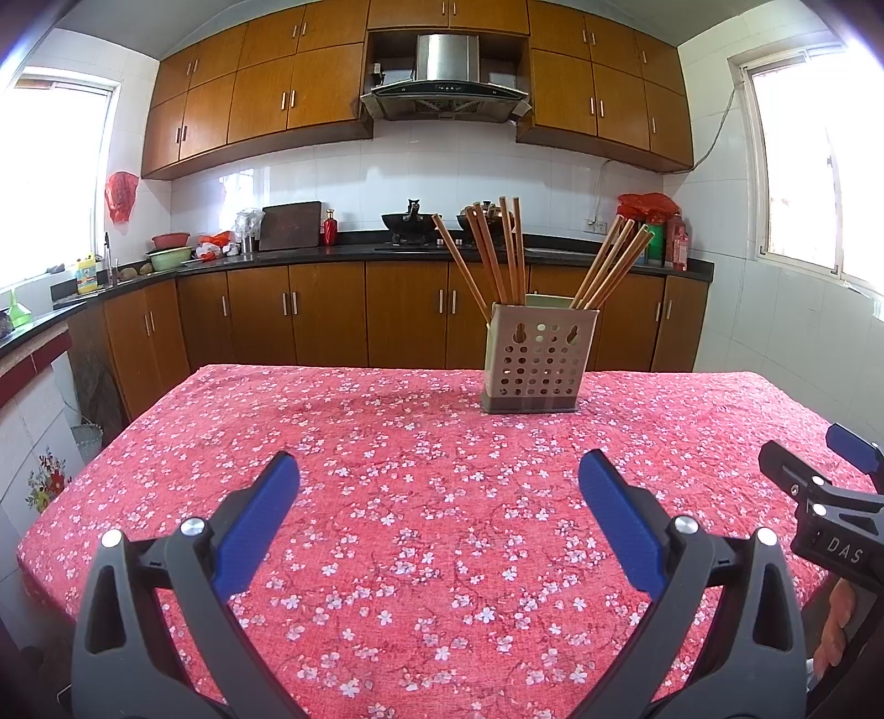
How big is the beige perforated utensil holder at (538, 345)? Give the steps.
Actual span ≈ 15.7 cm
Opposite edges: (533, 412), (546, 295)
Span in pixels = sqrt((546 - 533)^2 + (412 - 295)^2) = 118 px
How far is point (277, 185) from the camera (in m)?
1.847
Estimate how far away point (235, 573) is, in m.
0.061
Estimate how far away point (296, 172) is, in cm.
182.2
